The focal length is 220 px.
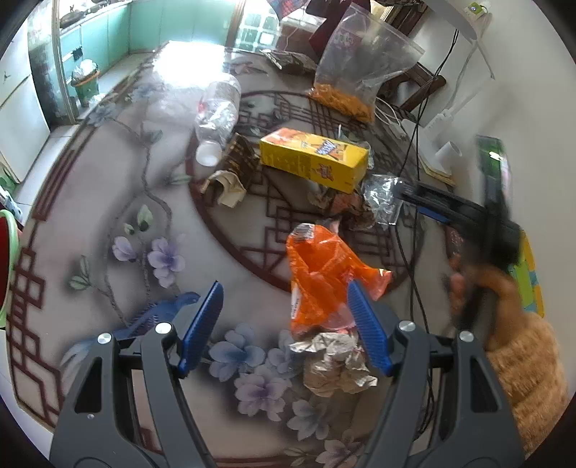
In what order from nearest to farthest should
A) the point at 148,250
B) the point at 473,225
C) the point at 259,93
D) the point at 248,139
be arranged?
1. the point at 473,225
2. the point at 148,250
3. the point at 248,139
4. the point at 259,93

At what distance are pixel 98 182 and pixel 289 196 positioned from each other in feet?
0.86

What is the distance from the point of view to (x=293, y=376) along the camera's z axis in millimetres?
191

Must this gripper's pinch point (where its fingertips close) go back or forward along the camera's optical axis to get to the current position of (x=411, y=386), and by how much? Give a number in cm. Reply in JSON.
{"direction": "back", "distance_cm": 8.6}

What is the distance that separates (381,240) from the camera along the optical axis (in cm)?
31.3

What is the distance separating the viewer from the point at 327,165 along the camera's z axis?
241 millimetres

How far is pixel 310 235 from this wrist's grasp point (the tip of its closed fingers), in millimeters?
89

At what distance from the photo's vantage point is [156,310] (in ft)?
0.58

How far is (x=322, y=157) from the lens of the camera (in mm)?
239

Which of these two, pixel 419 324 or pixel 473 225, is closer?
pixel 473 225

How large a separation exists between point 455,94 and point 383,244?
64.4 centimetres

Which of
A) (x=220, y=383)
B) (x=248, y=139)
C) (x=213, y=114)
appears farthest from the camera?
(x=248, y=139)

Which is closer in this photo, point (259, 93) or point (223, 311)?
point (223, 311)

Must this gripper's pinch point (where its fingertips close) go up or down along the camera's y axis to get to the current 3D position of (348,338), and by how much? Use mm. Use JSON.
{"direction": "down", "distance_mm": 57}

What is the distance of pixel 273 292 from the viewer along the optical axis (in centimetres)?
22.8

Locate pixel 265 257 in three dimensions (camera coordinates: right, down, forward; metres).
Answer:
(-0.023, 0.034, 0.242)

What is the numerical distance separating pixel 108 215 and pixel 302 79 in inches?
20.54

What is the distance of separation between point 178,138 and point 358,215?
0.903 feet

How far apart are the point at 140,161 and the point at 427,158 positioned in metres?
0.63

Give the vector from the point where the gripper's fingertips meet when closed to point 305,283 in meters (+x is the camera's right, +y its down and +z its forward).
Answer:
(0.018, 0.019, 0.070)

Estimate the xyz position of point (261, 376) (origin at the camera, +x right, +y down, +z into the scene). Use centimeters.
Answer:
(-2.5, 14.9, 18.3)

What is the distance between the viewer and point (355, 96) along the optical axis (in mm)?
422

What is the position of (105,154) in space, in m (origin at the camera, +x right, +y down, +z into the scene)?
(-0.257, -0.102, 0.224)

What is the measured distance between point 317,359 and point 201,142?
0.28 m

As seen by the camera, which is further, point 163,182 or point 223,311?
point 163,182

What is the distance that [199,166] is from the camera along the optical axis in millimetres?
267

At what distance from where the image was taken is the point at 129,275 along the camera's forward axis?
0.597ft
